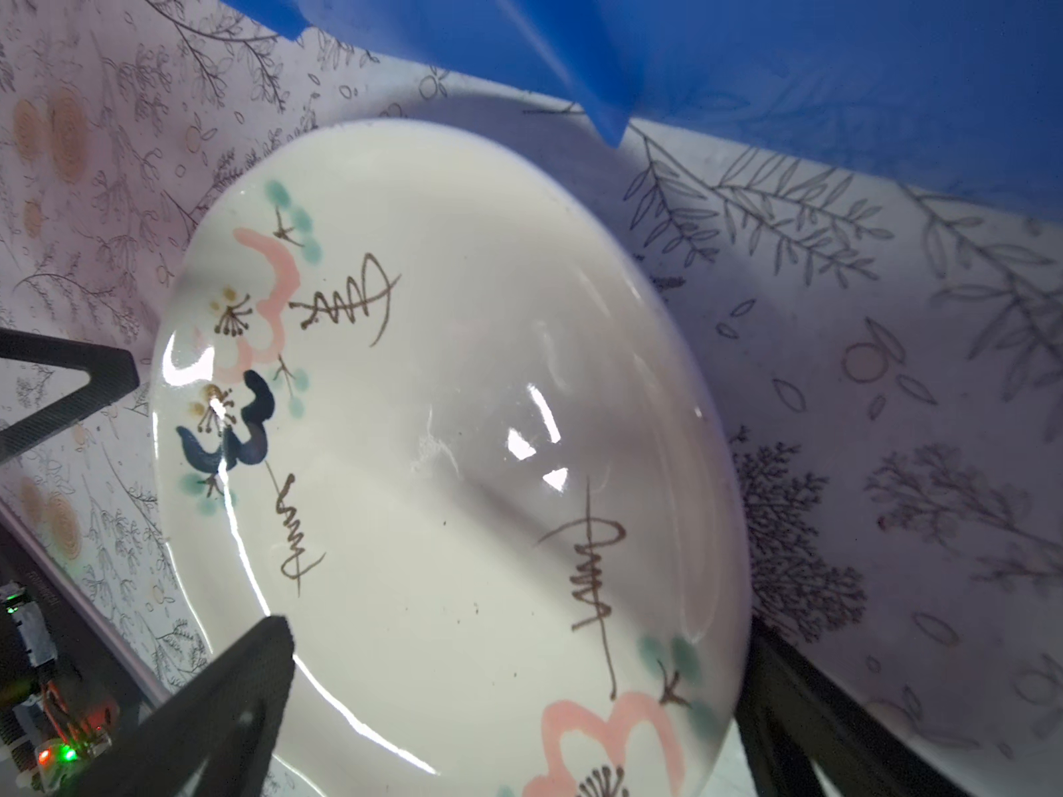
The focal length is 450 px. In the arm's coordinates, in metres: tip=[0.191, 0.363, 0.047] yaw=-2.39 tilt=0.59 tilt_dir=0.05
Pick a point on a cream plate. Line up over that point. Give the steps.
Cream plate: at (447, 474)
Going straight down, the gripper lands at: (549, 583)
Error right in the picture ≈ -0.031 m
Error up in the picture ≈ 0.024 m
Picture right, in the arm's axes = (cos(yaw), sin(yaw)) = (cos(-2.39), sin(-2.39)) = (-0.731, -0.683)
Picture up, in the arm's axes = (-sin(yaw), cos(yaw)) = (0.683, -0.731)
Move = error right × picture right + error up × picture up = -0.031 × (-0.731, -0.683) + 0.024 × (0.683, -0.731) = (0.039, 0.004) m
Goal = tip + move = (0.191, 0.363) + (0.039, 0.004) = (0.230, 0.367) m
Length of the move = √(0.039² + 0.004²) = 0.039 m
Already lined up (within 0.02 m)? 0.039 ≥ 0.02, so no
